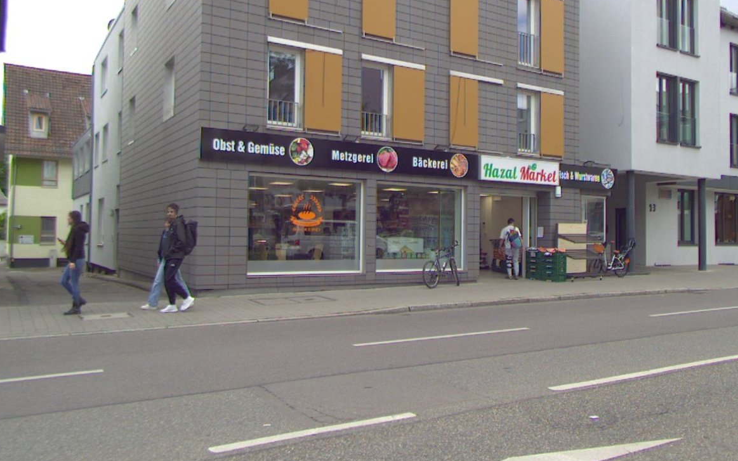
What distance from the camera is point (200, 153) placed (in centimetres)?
1328

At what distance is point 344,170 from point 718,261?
18602 millimetres

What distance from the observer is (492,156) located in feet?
56.4

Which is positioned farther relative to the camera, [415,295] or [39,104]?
[39,104]

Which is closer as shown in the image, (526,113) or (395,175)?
(395,175)

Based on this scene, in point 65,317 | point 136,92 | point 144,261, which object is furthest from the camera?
point 136,92

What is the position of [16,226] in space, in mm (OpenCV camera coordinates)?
(-21849, -250, 39176)

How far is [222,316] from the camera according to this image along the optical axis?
10.4 metres

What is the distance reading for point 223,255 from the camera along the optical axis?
1350 centimetres

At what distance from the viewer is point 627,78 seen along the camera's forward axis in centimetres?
2052

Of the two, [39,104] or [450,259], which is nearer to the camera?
[450,259]

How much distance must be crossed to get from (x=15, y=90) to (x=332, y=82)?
118 feet

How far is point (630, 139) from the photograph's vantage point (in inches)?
808

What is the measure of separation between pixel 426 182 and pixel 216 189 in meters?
5.64

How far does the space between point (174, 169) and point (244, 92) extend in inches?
102

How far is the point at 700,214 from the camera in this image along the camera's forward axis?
2699cm

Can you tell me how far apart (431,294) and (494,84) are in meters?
7.13

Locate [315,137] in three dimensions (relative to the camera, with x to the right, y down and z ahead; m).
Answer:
(-1.27, -2.11, 14.64)

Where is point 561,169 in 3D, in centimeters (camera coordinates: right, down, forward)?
(578, -177, 1864)

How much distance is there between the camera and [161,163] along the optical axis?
15776 millimetres

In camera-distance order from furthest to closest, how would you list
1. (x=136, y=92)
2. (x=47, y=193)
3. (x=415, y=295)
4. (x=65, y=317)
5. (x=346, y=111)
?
(x=47, y=193) > (x=136, y=92) > (x=346, y=111) > (x=415, y=295) > (x=65, y=317)

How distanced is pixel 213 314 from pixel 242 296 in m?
2.15

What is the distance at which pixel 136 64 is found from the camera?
1869 centimetres
